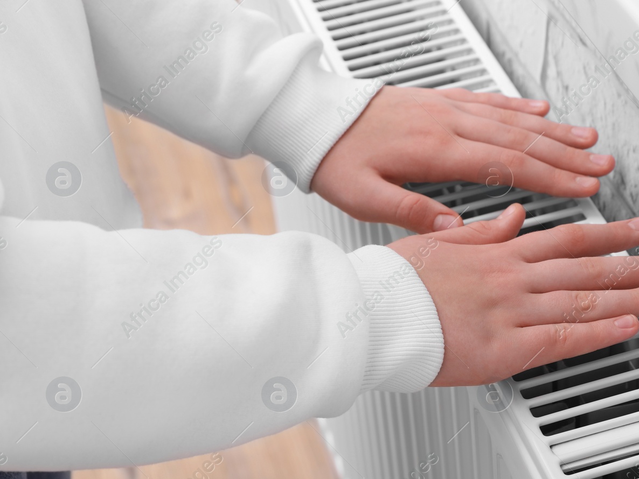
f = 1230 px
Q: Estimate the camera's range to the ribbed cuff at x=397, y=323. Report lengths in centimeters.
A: 71.9 centimeters.
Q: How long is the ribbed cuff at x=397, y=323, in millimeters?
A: 88 millimeters.
